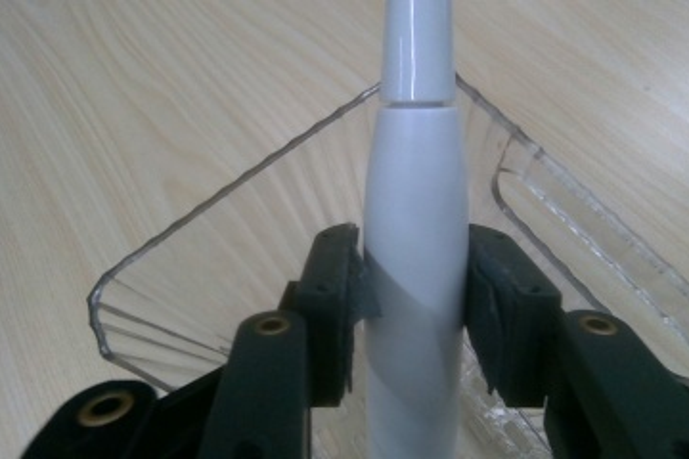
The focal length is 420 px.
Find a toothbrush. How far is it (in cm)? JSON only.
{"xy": [414, 232], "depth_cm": 8.4}
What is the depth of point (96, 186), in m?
0.226
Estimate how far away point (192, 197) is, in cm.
21.8
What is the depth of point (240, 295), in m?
0.194
